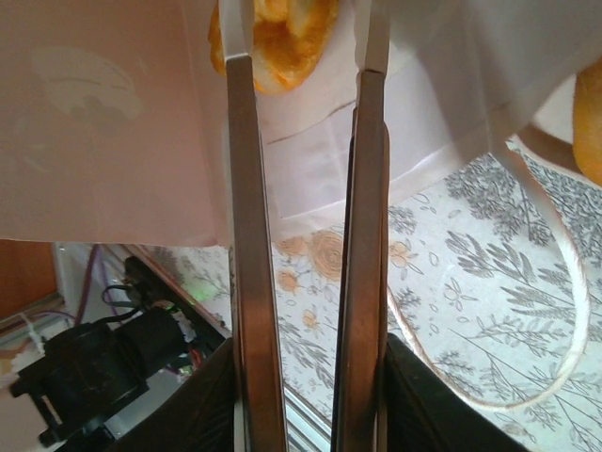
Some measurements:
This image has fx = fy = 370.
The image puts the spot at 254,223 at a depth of 8 centimetres.
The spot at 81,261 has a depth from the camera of 55 centimetres.
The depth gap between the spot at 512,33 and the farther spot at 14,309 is 46 centimetres.
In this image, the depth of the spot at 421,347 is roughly 25 centimetres.
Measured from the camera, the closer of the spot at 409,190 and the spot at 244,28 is the spot at 244,28.
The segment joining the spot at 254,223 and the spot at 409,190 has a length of 15 centimetres.
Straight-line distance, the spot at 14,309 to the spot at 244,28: 72 centimetres.
